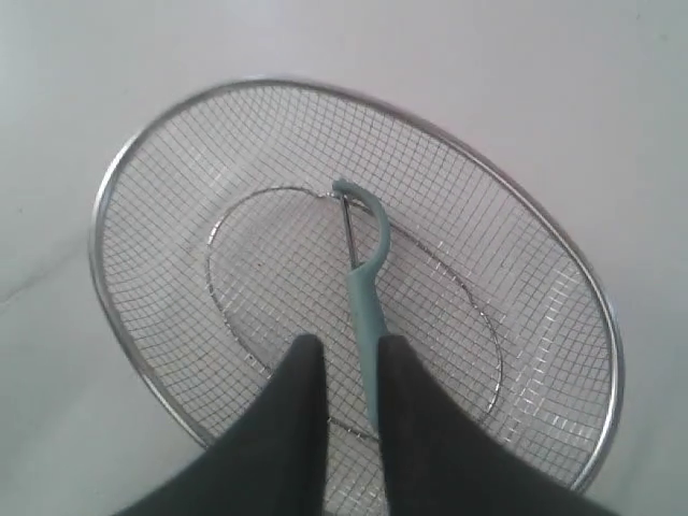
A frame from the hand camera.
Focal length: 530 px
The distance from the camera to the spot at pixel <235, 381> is 33.3cm.
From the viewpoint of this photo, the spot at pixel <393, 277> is 35.0cm away.
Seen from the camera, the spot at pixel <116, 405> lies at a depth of 33.3cm.
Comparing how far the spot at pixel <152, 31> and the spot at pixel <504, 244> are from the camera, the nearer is the spot at pixel <504, 244>.
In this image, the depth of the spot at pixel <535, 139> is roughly 38.1cm.
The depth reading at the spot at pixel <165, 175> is 35.5cm.
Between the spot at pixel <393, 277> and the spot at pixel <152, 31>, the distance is 28.1cm.
